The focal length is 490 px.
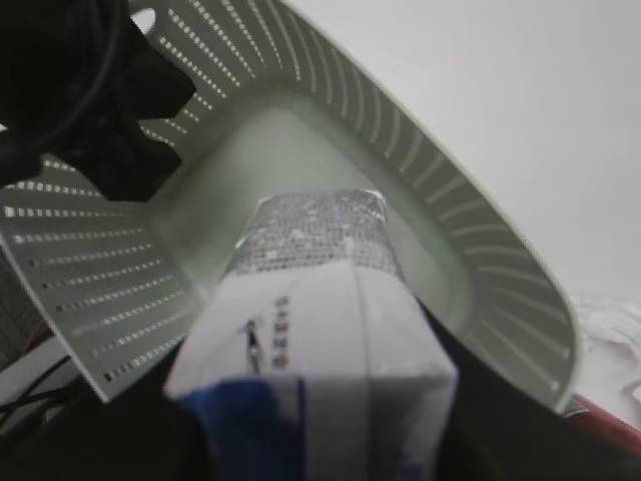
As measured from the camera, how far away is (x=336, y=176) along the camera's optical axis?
339 mm

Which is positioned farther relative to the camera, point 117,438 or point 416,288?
point 416,288

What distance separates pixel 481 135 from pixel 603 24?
0.377 ft

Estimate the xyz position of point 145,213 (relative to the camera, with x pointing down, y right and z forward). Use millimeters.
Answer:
(-6, -123, 344)

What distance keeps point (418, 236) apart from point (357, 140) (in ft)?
0.25

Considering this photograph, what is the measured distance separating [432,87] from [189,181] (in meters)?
0.18

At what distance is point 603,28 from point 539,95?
0.214 feet

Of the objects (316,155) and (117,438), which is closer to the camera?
(117,438)

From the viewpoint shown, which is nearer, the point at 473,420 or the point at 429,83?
the point at 473,420

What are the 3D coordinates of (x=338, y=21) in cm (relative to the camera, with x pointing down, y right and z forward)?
(-14.4, 1.1, 35.3)

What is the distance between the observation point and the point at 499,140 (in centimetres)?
33.6

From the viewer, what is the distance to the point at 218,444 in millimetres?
66

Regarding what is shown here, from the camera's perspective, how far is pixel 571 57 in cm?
34.1

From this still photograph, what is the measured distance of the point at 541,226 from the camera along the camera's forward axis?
0.33 metres

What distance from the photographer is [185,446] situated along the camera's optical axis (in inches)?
2.49

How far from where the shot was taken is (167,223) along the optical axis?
34.6cm

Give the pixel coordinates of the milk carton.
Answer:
[322, 332]

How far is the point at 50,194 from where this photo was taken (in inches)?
11.11
